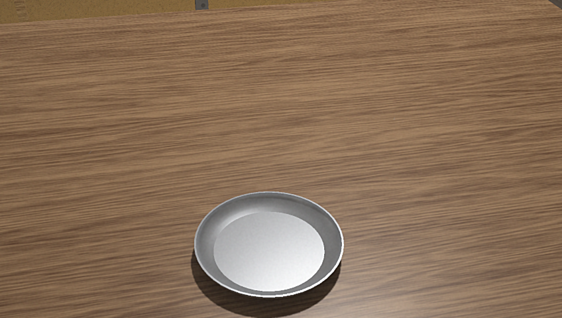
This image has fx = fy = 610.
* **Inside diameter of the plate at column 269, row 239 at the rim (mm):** 143
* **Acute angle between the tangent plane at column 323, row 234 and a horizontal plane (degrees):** 23
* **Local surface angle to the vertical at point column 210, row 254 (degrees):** 67
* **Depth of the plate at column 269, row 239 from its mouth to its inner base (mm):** 13
